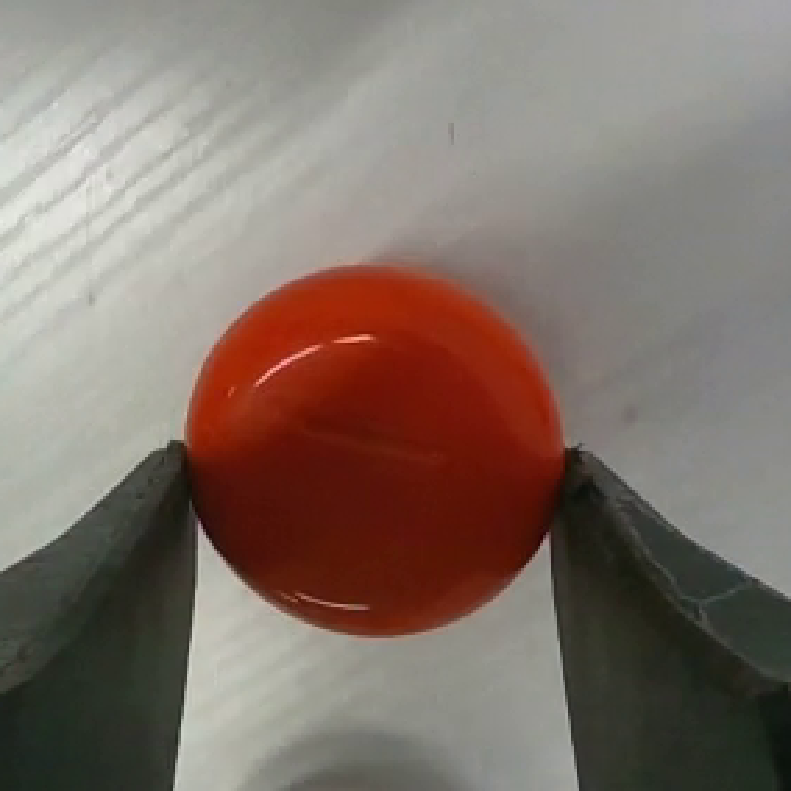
(1) where is the red disc relative to the camera? answer as x, y, z in mm, using x right, y down, z forward.
Solution: (-2, 13, 130)
